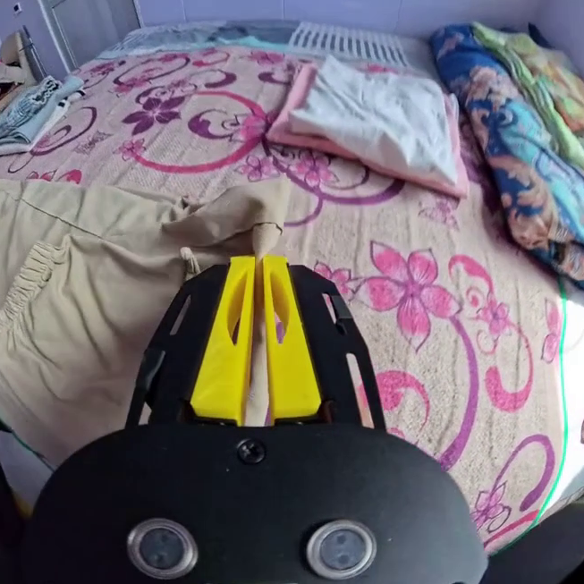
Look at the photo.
So how far away from us is the bed at (x=397, y=286) in this picture?

24.9 centimeters.

Let me know the depth of the point at (x=136, y=88).

37.9 centimeters.

Depth to the point at (x=75, y=167), please.

28.6 centimeters.

Which object, the point at (x=308, y=53) or the point at (x=366, y=83), has more distance to the camera?

The point at (x=308, y=53).

Checking: how far is the bed at (x=397, y=286) from the point at (x=354, y=43)?

89.4 centimeters.

